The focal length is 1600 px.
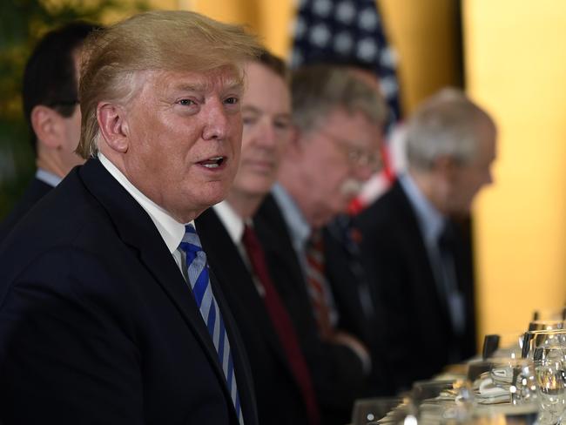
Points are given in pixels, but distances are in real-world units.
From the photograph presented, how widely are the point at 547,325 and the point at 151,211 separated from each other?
4.27 ft

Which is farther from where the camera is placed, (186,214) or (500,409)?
(186,214)

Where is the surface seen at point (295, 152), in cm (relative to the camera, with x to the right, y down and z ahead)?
(6, -26, 705)

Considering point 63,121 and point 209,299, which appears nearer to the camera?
point 209,299

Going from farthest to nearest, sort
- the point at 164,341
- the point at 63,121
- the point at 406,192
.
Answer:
the point at 406,192, the point at 63,121, the point at 164,341

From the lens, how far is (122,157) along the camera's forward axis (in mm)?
3386

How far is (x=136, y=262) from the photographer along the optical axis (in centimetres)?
314

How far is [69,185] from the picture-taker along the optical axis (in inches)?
129

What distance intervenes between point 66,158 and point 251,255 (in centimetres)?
88

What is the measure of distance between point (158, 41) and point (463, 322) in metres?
5.63

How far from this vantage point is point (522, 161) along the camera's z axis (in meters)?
12.1

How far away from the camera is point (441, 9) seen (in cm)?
1259

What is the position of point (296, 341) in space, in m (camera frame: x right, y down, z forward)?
(0.04, 0.43, 5.34)

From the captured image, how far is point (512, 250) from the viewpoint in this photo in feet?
40.1

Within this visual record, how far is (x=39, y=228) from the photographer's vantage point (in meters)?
3.08

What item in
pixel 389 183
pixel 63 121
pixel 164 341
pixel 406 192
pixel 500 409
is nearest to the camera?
pixel 500 409

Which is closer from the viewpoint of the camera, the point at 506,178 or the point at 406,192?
the point at 406,192

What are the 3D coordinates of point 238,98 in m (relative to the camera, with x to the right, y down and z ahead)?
(-0.10, -0.25, 3.57)

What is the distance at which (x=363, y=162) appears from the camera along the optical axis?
23.6 ft

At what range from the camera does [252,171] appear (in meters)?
5.57

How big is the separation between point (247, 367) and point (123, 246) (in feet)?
2.16

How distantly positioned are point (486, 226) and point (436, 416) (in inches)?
388

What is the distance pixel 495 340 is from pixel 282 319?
42.1 inches
